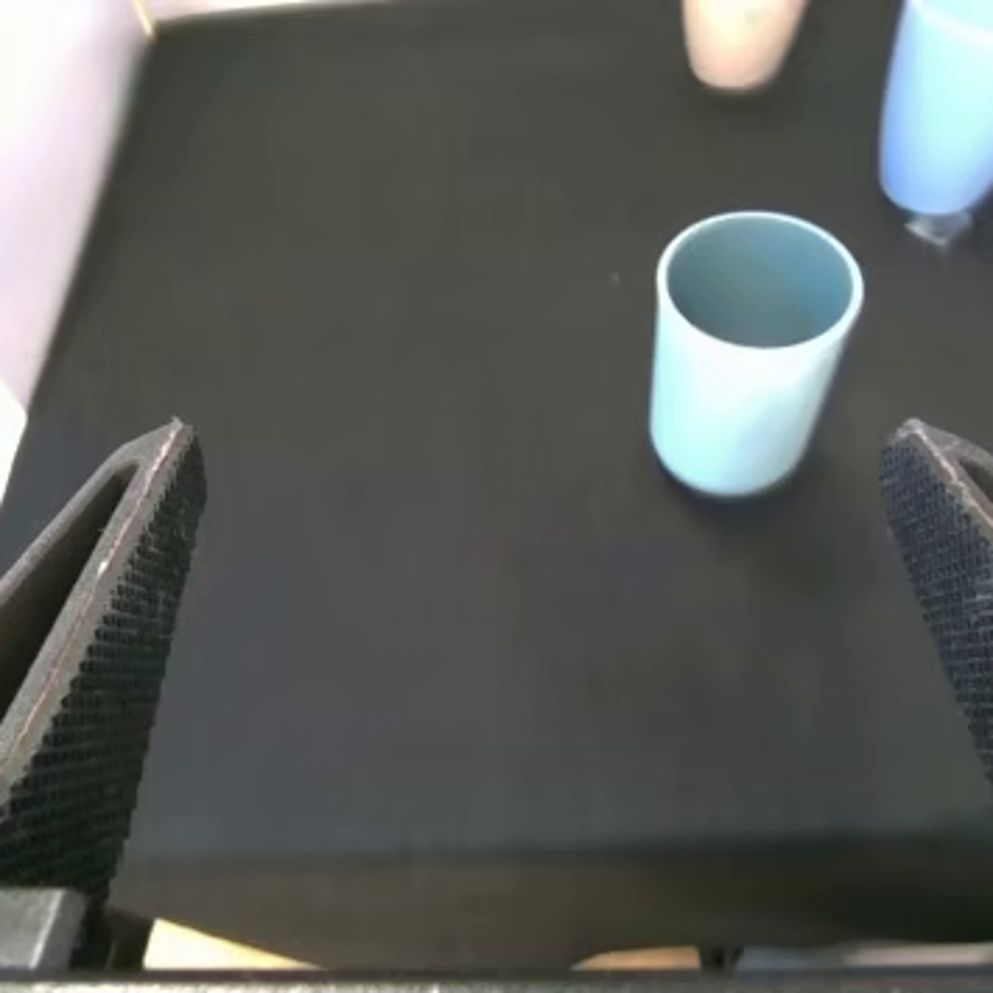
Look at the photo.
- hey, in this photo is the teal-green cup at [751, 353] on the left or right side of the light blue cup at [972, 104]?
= left
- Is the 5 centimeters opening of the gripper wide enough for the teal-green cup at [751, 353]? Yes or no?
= No
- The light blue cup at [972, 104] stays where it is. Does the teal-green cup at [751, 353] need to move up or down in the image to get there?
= up
